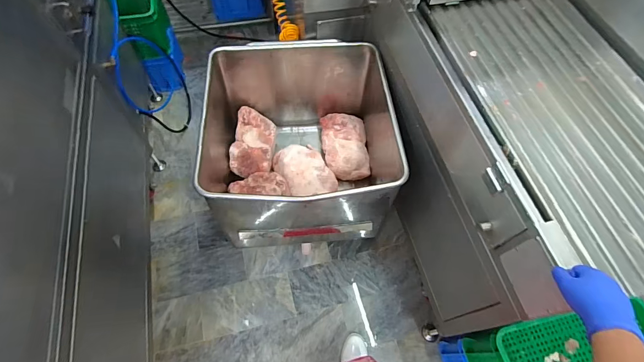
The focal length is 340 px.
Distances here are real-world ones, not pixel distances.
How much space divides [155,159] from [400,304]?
1.375m

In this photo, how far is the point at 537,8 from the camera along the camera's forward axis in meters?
1.020

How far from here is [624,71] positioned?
0.880 m

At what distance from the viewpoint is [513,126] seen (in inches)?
31.94

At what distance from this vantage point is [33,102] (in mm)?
833

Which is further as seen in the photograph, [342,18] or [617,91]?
[342,18]

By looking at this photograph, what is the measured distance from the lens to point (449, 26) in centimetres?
97.5

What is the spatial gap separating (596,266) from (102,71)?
1.550 meters

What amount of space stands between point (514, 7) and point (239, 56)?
972 millimetres

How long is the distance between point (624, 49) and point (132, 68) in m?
1.860

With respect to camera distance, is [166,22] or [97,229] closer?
[97,229]

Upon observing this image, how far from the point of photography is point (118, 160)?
1.211m

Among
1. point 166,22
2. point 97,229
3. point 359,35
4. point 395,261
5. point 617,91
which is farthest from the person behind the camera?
point 166,22

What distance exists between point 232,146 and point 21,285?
87.0 cm

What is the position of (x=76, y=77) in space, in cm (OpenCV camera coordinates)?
(-77.1, -32.5, 105.7)

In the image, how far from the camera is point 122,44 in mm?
1513

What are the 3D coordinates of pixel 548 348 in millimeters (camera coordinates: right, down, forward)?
(824, 611, 1230)

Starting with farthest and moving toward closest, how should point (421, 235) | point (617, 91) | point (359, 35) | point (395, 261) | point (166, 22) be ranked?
1. point (166, 22)
2. point (395, 261)
3. point (359, 35)
4. point (421, 235)
5. point (617, 91)

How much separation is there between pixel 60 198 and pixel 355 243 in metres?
1.168

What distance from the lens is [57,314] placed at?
0.773m

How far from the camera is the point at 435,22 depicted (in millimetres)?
976

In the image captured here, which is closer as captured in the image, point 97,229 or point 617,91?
point 617,91

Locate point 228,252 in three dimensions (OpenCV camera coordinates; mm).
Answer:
(-438, 336, 1584)
